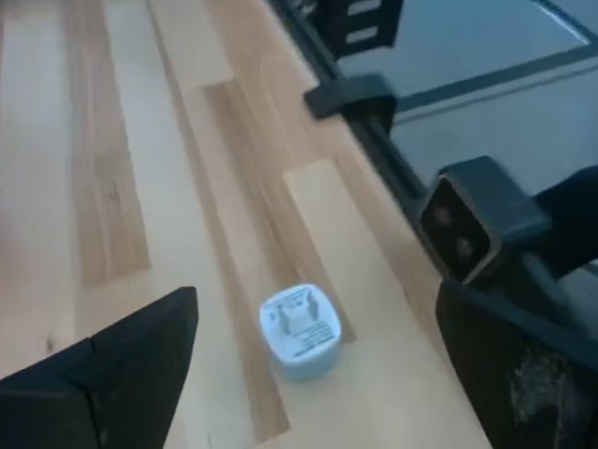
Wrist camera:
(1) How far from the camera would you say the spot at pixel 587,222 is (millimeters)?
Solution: 182 mm.
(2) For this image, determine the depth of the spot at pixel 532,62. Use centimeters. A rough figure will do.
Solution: 160 cm.
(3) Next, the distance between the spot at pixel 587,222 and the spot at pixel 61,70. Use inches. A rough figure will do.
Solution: 15 in.
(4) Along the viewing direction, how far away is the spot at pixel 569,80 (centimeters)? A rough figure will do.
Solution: 154 cm.
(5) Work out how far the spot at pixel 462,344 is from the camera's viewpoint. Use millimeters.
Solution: 94 mm.
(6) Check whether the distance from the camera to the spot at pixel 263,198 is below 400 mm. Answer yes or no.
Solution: Yes.
